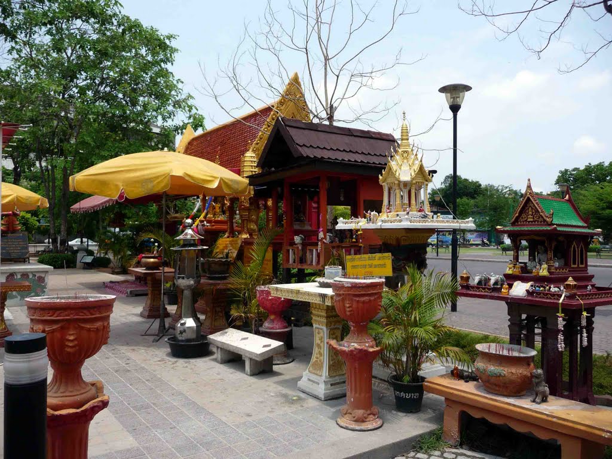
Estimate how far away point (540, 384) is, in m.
4.125
